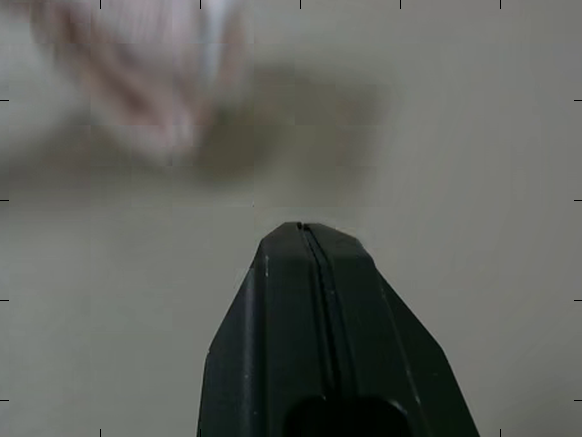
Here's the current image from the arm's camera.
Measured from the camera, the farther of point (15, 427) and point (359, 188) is point (359, 188).
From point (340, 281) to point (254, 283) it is 0.012 m.
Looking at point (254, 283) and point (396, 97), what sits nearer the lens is point (254, 283).
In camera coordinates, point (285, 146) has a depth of 0.272 m.
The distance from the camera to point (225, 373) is 0.065 m.
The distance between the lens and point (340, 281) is 0.070 m.
